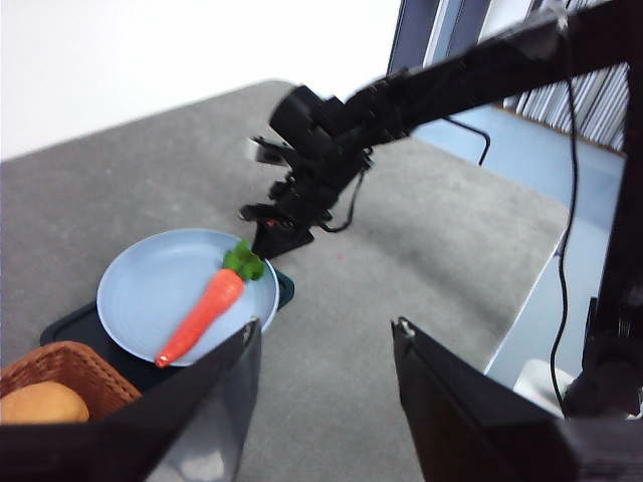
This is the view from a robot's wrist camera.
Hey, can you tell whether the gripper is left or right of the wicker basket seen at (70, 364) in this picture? right
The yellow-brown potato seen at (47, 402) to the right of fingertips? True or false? false
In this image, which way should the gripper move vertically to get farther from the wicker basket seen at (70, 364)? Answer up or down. up
